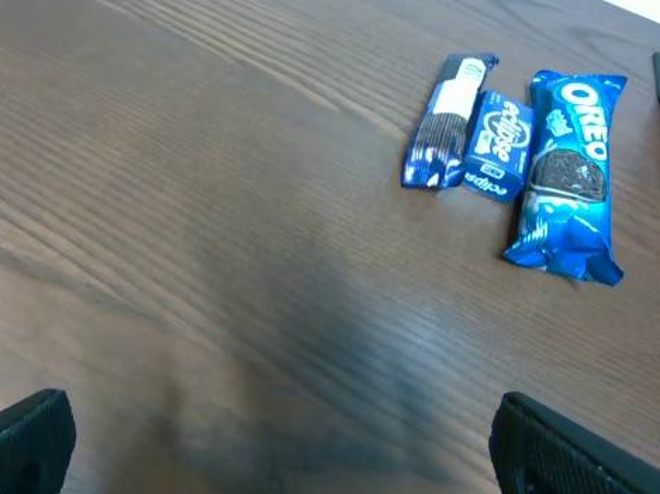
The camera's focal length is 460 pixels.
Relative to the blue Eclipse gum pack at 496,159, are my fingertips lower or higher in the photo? lower
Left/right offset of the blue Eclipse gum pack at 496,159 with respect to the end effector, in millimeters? 127mm right
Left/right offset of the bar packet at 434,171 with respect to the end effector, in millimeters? 88mm right
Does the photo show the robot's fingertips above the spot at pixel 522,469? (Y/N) Y
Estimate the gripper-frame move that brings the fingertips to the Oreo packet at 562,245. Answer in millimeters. 144mm right, 25mm down and 138mm forward
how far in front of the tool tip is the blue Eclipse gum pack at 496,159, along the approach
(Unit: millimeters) approx. 193mm
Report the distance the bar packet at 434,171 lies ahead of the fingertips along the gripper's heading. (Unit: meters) approx. 0.183m
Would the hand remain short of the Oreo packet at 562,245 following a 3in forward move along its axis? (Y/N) Y
